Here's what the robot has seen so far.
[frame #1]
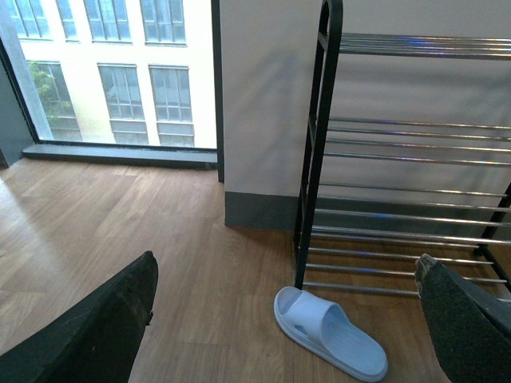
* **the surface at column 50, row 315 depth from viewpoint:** 2 ft.
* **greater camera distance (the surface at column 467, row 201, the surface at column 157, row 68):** The surface at column 157, row 68.
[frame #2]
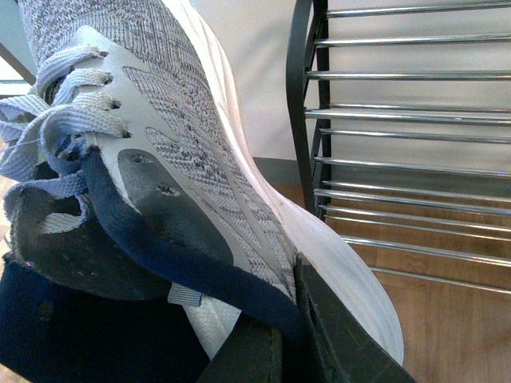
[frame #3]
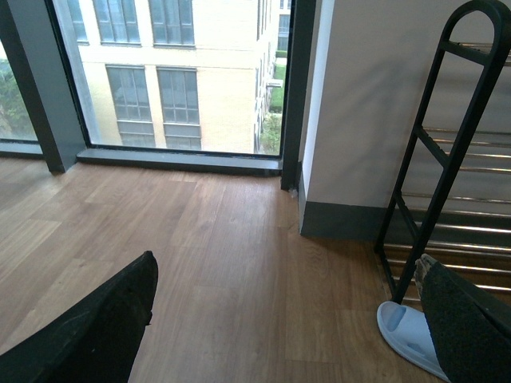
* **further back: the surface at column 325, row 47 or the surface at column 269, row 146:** The surface at column 269, row 146.
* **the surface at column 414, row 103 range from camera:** 2 ft.
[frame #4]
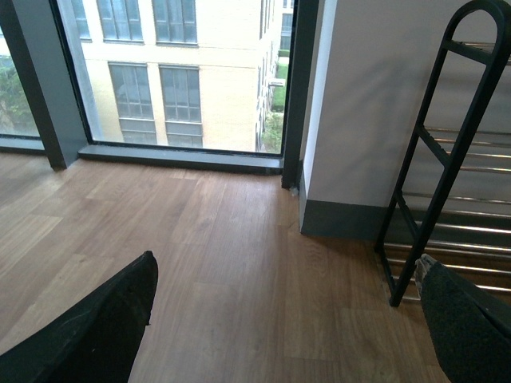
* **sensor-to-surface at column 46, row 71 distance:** 3 ft.
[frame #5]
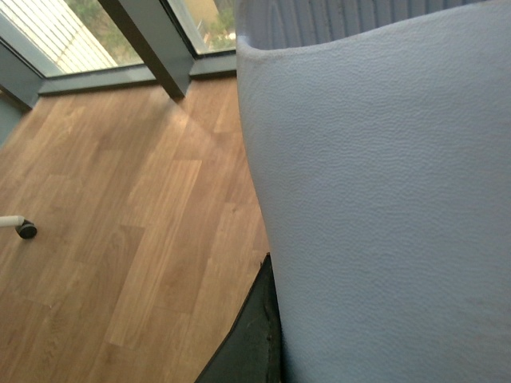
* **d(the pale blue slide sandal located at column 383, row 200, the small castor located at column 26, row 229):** 4 ft.
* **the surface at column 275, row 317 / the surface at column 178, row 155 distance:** 3 ft.
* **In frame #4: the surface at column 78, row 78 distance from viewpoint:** 4 ft.
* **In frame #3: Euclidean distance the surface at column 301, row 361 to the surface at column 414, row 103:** 2 ft.
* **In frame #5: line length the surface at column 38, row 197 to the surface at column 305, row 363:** 4 ft.
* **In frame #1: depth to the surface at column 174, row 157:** 4 ft.
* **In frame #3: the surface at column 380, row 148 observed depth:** 2 ft.
